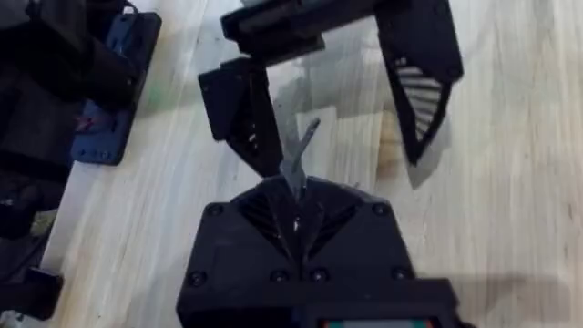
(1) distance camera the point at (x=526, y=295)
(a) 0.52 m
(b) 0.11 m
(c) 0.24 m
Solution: (c) 0.24 m
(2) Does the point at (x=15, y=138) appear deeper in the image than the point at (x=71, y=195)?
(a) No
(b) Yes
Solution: (b) Yes
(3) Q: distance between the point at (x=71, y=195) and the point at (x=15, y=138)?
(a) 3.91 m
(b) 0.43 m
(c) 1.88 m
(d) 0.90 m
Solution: (c) 1.88 m
